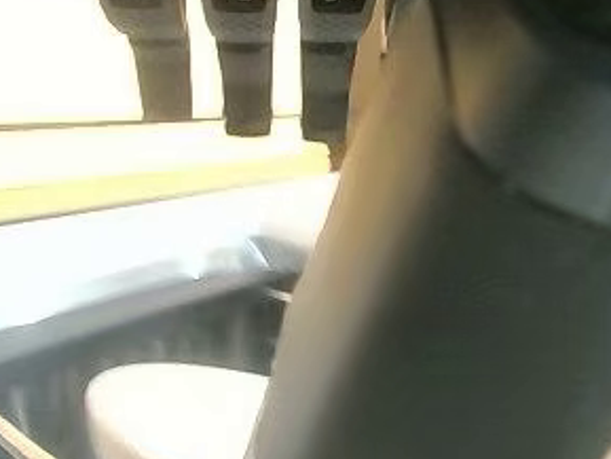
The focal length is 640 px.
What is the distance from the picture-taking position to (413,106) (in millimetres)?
63

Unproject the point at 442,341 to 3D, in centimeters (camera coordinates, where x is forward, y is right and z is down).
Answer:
(6.8, 1.4, 1.1)

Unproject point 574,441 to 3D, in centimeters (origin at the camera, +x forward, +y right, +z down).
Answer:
(7.3, 3.0, 2.3)

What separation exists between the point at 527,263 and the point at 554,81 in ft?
0.059

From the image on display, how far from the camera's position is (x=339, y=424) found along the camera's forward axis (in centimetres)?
7.8

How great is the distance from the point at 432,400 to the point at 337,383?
0.011 metres

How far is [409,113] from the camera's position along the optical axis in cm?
6.3

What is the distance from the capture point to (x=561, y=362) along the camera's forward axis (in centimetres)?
6.7

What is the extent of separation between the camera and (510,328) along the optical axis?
0.214 feet

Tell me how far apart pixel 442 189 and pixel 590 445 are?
3.6cm

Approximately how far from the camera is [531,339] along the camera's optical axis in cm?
6.6

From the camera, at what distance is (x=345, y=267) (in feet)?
0.239

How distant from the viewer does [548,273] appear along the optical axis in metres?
0.062

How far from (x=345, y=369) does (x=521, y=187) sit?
0.030m

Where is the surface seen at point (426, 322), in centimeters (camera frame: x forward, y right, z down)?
(6.7, 1.2, 1.0)

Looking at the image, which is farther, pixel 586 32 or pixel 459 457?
pixel 459 457

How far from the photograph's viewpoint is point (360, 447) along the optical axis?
0.079 m
